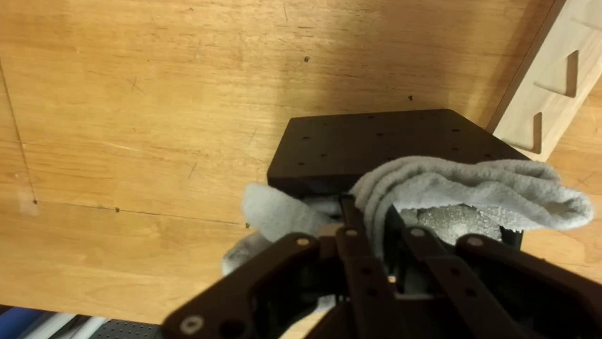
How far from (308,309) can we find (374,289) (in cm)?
4.0

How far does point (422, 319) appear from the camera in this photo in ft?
0.287

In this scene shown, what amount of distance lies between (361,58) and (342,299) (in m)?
0.222

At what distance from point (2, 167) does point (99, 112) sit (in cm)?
12.8

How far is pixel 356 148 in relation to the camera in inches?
8.59

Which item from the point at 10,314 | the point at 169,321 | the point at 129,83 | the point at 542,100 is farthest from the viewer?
the point at 10,314

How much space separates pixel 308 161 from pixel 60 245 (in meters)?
0.329

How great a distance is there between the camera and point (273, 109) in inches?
11.91

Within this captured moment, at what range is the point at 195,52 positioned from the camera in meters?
0.289

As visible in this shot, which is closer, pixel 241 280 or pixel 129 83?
pixel 241 280

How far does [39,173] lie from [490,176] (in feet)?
1.295

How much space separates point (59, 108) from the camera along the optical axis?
0.317 m

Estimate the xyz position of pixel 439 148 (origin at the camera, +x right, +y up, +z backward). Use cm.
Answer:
(8.2, 1.4, -20.7)

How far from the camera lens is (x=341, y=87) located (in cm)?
29.1

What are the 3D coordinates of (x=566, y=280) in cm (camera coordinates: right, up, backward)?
(7.6, -3.2, -10.0)

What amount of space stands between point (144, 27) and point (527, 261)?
0.305 meters

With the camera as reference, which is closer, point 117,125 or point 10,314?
point 117,125

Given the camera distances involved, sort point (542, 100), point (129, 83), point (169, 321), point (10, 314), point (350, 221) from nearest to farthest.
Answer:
point (169, 321)
point (350, 221)
point (542, 100)
point (129, 83)
point (10, 314)

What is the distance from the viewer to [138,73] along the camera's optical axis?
29.9 centimetres

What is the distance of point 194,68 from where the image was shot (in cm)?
29.4

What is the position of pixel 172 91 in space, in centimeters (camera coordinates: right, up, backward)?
(-11.4, 7.0, -30.3)

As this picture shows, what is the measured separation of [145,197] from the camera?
13.61 inches

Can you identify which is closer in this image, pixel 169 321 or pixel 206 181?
pixel 169 321
